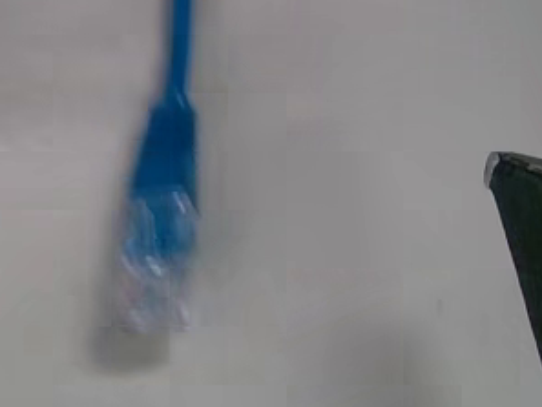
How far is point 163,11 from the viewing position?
0.484 ft

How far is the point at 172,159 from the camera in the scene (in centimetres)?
13.3

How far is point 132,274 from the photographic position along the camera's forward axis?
12.8cm

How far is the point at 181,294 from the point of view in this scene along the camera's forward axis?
0.129 metres

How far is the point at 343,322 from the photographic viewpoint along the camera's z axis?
13.2 centimetres

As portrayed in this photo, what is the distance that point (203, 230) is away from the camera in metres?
0.132

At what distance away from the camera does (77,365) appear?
12.2cm

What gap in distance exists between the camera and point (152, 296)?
0.128 metres

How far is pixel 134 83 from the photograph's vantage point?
14.1 cm
